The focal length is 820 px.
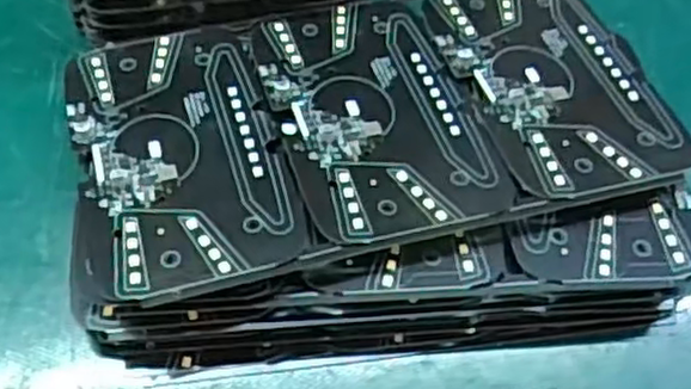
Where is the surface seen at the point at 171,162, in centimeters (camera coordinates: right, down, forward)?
(-6.7, -1.2, 31.4)

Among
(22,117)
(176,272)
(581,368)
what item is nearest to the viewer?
(176,272)

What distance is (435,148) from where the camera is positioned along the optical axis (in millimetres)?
321

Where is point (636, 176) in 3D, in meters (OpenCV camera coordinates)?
(0.111, -0.007, 0.316)

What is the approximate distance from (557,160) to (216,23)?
0.16 metres

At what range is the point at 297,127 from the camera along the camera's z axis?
0.33 metres

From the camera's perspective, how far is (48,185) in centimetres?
33.9

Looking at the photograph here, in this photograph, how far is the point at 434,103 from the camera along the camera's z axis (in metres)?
0.34

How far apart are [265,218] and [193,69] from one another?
86 mm

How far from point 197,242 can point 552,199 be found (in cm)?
13.2

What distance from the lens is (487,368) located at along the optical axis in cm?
30.9

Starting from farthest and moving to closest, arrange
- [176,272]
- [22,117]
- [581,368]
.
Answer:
1. [22,117]
2. [581,368]
3. [176,272]

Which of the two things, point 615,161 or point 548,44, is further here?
point 548,44

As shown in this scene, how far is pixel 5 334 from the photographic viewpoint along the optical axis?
0.31 m

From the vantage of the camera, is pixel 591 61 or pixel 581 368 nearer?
pixel 581 368

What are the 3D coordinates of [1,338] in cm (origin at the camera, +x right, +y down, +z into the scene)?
(-12.9, 5.4, 30.5)

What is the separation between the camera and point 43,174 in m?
0.34

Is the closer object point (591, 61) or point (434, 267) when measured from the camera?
point (434, 267)

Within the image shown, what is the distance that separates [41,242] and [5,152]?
0.05 m

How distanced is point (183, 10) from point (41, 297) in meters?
0.14

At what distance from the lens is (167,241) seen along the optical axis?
29.0cm

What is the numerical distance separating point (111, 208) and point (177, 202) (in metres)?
0.02

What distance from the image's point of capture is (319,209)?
29.9cm
